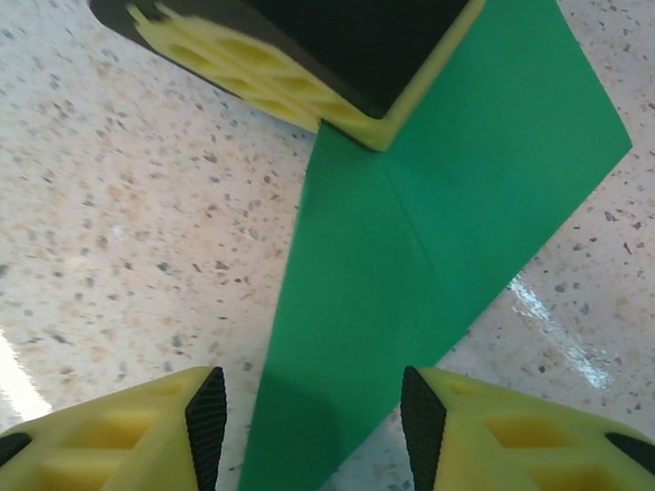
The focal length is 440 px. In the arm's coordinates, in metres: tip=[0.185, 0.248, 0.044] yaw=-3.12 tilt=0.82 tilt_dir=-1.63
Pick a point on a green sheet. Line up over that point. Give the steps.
Green sheet: at (414, 233)
Spot straight below the gripper: (304, 389)
Gap right in the image ≈ 0.033 m
Gap up in the image ≈ 0.044 m
Image right, in the arm's axes = (cos(yaw), sin(yaw)) = (cos(-3.12), sin(-3.12)) = (-1.000, -0.022)
Image up, in the arm's axes = (-sin(yaw), cos(yaw)) = (0.022, -1.000)
Move = gap right × image right + gap up × image up = 0.033 × (-1.000, -0.022) + 0.044 × (0.022, -1.000) = (-0.032, -0.045) m
New position = tip + move = (0.185, 0.248) + (-0.032, -0.045) = (0.153, 0.203) m
Length of the move = √((-0.032)² + (-0.045)²) = 0.055 m
Already lined up (within 0.02 m)? 0.055 ≥ 0.02, so no
